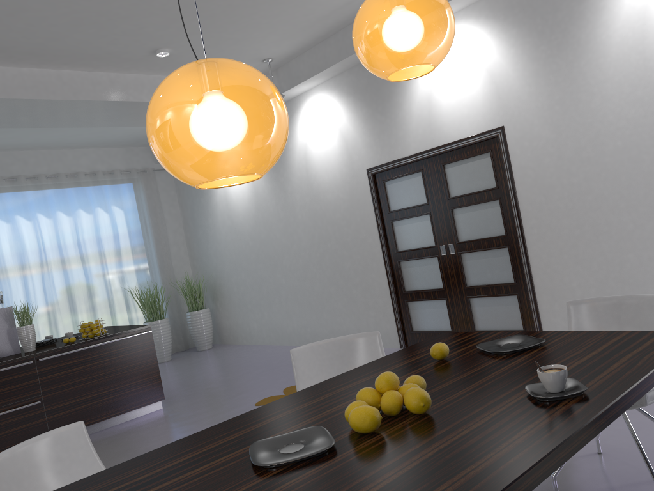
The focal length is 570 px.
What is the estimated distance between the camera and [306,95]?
698 cm

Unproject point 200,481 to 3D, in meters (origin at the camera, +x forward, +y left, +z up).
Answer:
(1.47, 0.33, -0.61)

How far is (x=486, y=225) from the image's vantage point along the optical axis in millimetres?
5396

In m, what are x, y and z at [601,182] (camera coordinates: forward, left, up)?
(4.52, -2.19, 0.50)

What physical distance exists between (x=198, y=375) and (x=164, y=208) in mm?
3634

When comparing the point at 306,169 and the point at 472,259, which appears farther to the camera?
the point at 306,169

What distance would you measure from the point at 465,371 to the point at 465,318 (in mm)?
3794

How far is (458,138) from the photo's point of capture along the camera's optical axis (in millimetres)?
5446

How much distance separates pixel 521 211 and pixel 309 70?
114 inches

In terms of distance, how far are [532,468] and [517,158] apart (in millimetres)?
4213

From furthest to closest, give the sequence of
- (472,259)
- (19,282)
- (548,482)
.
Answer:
(19,282) → (472,259) → (548,482)

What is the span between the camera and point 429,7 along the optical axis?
1.82 m

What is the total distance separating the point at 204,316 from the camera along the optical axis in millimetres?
9065

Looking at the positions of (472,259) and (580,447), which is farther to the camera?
(472,259)

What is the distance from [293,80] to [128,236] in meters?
4.13

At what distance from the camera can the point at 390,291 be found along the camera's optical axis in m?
6.38

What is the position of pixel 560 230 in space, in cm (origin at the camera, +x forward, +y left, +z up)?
(482, -199, 13)

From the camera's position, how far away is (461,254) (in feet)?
18.6

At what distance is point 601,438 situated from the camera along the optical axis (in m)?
3.08

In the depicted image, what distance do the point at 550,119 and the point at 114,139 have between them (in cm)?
652

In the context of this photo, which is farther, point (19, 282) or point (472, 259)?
point (19, 282)

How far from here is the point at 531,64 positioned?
4.80 meters

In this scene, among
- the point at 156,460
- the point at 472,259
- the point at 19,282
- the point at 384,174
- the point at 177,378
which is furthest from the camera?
the point at 19,282
